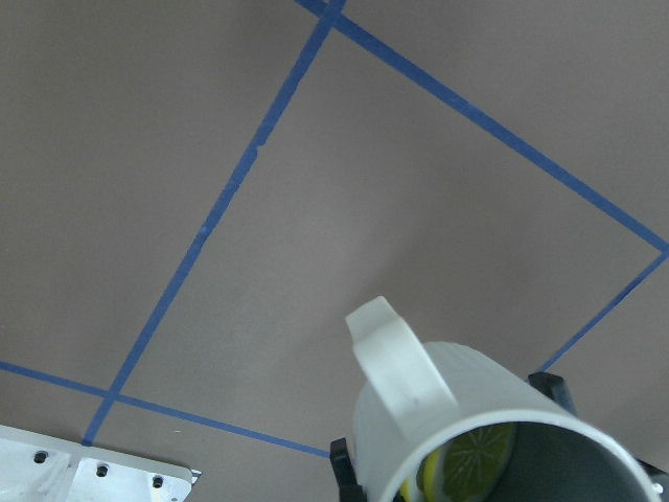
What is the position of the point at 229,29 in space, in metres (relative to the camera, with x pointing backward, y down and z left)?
(-0.312, -0.144, 0.068)

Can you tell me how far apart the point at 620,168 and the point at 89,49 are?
1.354 ft

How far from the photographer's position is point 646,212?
43.8 cm

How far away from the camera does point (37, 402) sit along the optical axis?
0.46 meters

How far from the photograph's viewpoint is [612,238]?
0.45 m

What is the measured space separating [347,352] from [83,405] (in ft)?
0.85

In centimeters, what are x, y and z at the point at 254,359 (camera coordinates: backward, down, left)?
(-46.5, 10.1, 7.7)

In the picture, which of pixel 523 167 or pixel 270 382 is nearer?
pixel 523 167

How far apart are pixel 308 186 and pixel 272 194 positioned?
29 millimetres

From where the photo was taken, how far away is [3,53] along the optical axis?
0.986 feet

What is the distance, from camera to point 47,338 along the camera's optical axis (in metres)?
0.42

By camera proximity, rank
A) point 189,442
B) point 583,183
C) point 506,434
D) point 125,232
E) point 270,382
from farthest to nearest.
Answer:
point 189,442 > point 270,382 > point 583,183 > point 125,232 > point 506,434

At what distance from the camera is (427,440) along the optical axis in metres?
0.16

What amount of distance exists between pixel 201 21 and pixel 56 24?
0.09m

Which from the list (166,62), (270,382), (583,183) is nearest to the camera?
(166,62)

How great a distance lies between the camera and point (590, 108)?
376 mm

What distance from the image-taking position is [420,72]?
1.125ft

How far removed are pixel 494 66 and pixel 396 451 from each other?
28.7cm

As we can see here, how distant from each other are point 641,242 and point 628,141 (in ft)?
0.36

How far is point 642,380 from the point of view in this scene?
0.57 metres

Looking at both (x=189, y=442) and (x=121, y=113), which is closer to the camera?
(x=121, y=113)

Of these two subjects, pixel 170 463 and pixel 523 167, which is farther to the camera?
pixel 170 463

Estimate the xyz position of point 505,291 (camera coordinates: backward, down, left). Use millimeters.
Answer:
(-464, 36, -163)
